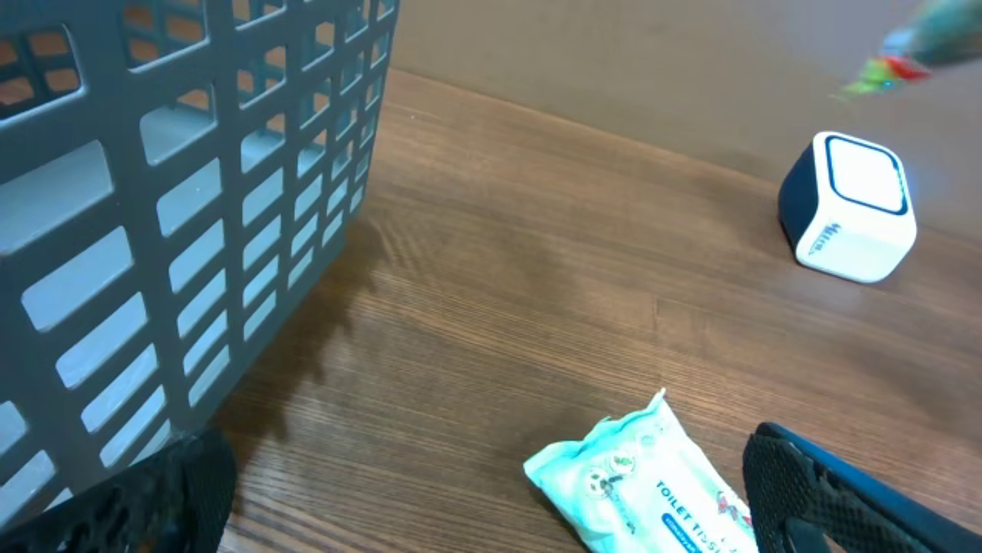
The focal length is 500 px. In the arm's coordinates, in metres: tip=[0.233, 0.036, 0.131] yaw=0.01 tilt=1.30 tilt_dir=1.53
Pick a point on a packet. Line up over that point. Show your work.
Packet: pixel (632, 484)
Spot straight below the gripper: below the image
Offset right in the image ~ 0.089 m
Offset up in the image ~ 0.055 m
Image right, in the arm's axes = (cos(yaw), sin(yaw)) = (cos(0.01), sin(0.01)) = (1.000, 0.010)
Image up, in the arm's axes = (-sin(yaw), cos(yaw)) = (-0.010, 1.000)
Move = offset right * image right + offset up * image up = 0.089 * (1.000, 0.010) + 0.055 * (-0.010, 1.000) = (0.088, 0.056) m
New position = tip + move = (0.233, 0.036) + (0.088, 0.056) = (0.321, 0.092) m
Length of the move = sqrt(0.088**2 + 0.056**2) = 0.104 m
Lined up before the move (within 0.02 m)? 0.104 >= 0.02, so no
